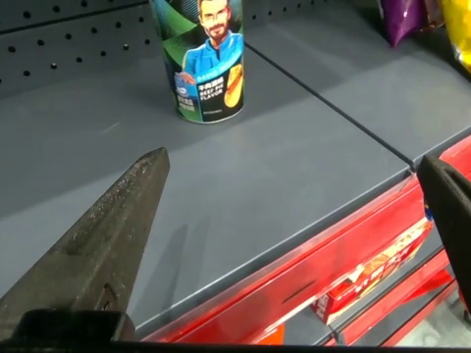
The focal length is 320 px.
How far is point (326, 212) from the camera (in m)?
0.217
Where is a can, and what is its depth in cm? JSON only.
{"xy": [199, 24], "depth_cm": 22.1}
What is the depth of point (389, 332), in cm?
83.5
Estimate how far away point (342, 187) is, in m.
0.231
